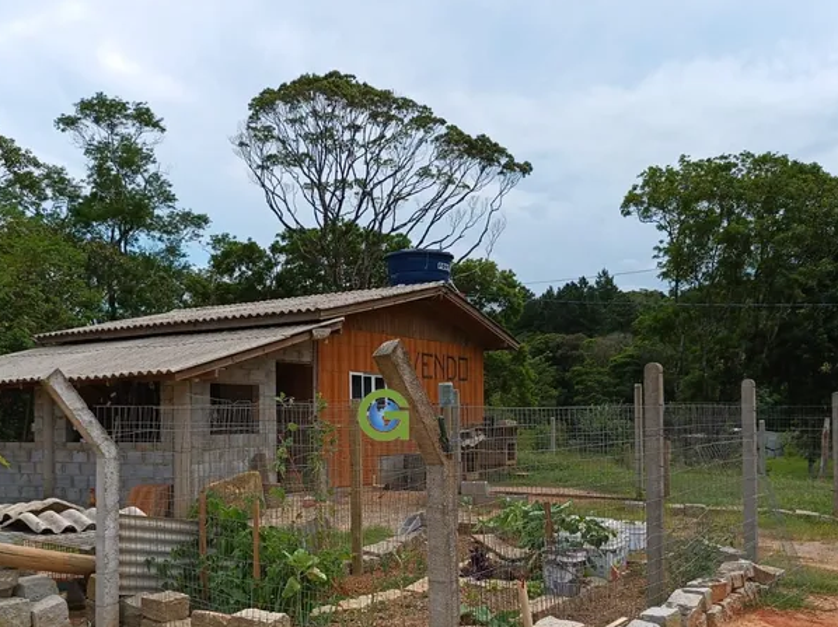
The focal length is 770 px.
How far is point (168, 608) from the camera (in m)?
5.566
